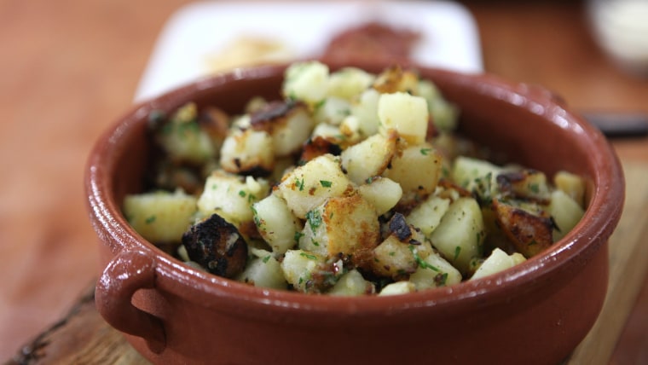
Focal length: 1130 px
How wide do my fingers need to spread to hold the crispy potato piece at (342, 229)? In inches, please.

0.9

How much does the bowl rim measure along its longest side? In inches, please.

5.9

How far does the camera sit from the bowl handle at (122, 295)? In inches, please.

12.7

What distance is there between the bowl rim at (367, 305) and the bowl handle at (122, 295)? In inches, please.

2.8

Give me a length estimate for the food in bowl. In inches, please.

5.8

